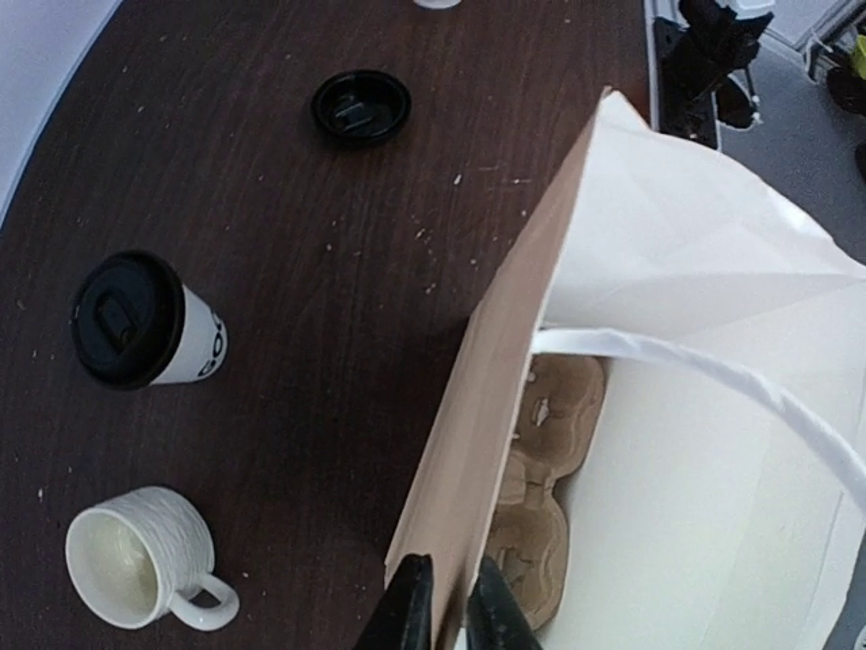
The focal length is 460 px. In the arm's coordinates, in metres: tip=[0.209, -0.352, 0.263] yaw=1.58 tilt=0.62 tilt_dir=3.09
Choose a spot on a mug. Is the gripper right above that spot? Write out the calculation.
Mug: at (137, 574)
Going straight down, the gripper lands at: (434, 469)
Offset right in the image ≈ -0.244 m
Offset up in the image ≈ -0.103 m
Image right, in the arm's axes = (cos(yaw), sin(yaw)) = (cos(1.58), sin(1.58)) = (-0.009, 1.000)
Image up, in the arm's axes = (-sin(yaw), cos(yaw)) = (-1.000, -0.009)
Move = offset right * image right + offset up * image up = -0.244 * (-0.009, 1.000) + (-0.103) * (-1.000, -0.009) = (0.105, -0.243) m
Target = tip + move = (0.209, -0.352) + (0.105, -0.243) = (0.314, -0.595) m
Length of the move = sqrt(0.105^2 + (-0.243)^2) = 0.265 m
Lined up (within 0.02 m)? 0.265 >= 0.02, so no
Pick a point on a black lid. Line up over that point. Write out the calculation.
Black lid: at (127, 310)
Going straight down, the gripper lands at: (434, 469)
Offset right in the image ≈ -0.185 m
Offset up in the image ≈ 0.092 m
Image right, in the arm's axes = (cos(yaw), sin(yaw)) = (cos(1.58), sin(1.58)) = (-0.009, 1.000)
Image up, in the arm's axes = (-sin(yaw), cos(yaw)) = (-1.000, -0.009)
Move = offset right * image right + offset up * image up = -0.185 * (-0.009, 1.000) + 0.092 * (-1.000, -0.009) = (-0.090, -0.186) m
Target = tip + move = (0.209, -0.352) + (-0.090, -0.186) = (0.119, -0.538) m
Length of the move = sqrt((-0.090)^2 + (-0.186)^2) = 0.207 m
Lined up before moving (within 0.02 m)? 0.207 >= 0.02, so no
